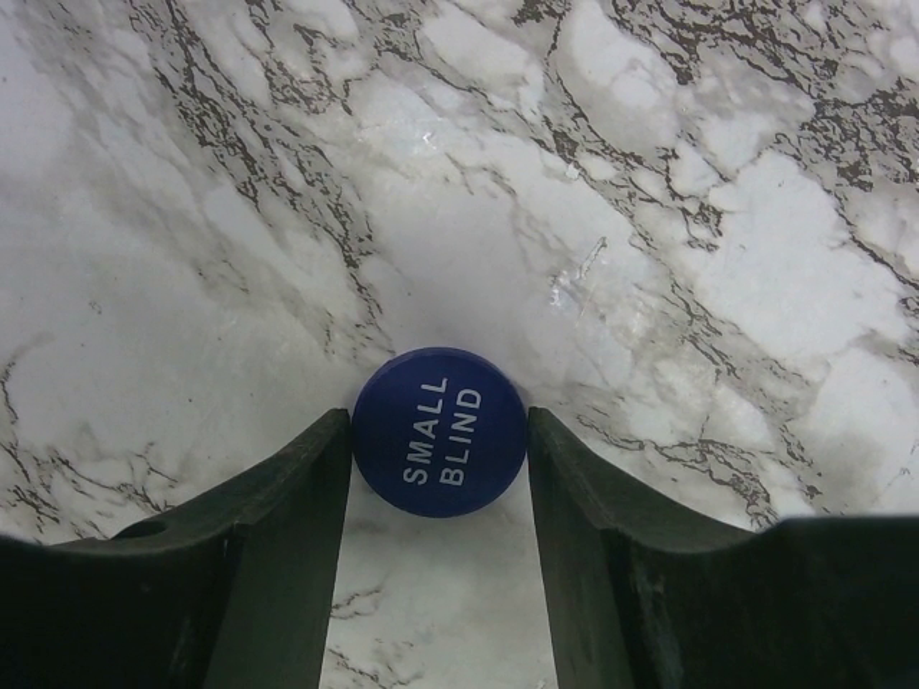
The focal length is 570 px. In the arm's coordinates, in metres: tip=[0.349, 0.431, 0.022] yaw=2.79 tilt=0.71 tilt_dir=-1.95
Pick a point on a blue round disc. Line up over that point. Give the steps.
Blue round disc: at (440, 427)
Going straight down, the gripper lands at: (440, 422)
Error right in the image ≈ -0.001 m
Error up in the image ≈ -0.001 m
Image right, in the arm's axes = (cos(yaw), sin(yaw)) = (cos(2.79), sin(2.79)) = (-0.939, 0.344)
Image up, in the arm's axes = (-sin(yaw), cos(yaw)) = (-0.344, -0.939)
Move = error right × image right + error up × image up = -0.001 × (-0.939, 0.344) + (-0.001) × (-0.344, -0.939) = (0.001, 0.001) m
New position = tip + move = (0.349, 0.431) + (0.001, 0.001) = (0.350, 0.432) m
Length of the move = √(0.001² + 0.001²) = 0.001 m
Already lined up (within 0.02 m)? 0.001 < 0.02, so yes
